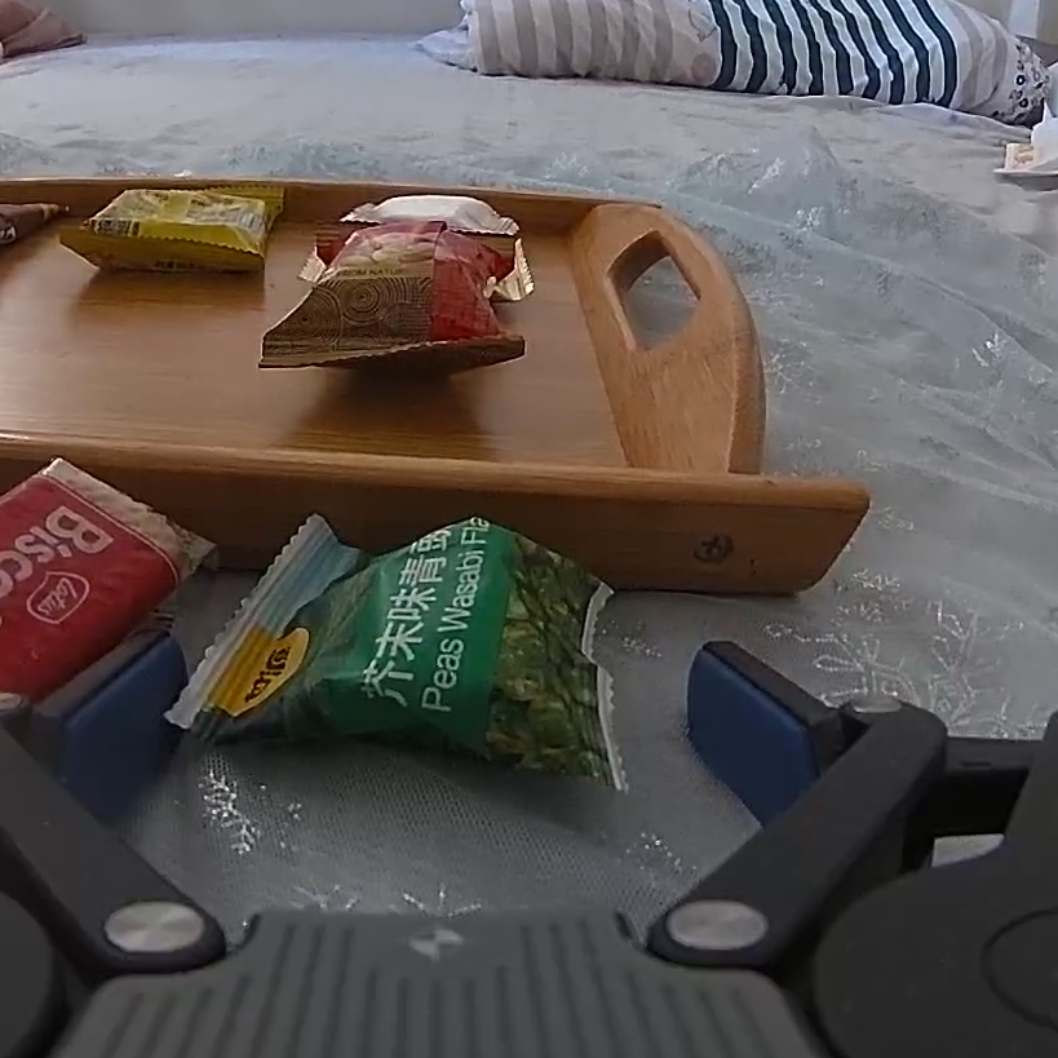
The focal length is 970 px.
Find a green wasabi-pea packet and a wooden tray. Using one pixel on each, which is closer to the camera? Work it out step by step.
Green wasabi-pea packet: pixel (454, 642), depth: about 13.7 cm
Wooden tray: pixel (110, 403), depth: about 24.6 cm
Comparison: 13.7 < 24.6
Closer to the camera: green wasabi-pea packet
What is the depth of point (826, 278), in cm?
36.2
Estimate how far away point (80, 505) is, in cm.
16.4
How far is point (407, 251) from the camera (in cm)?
25.2
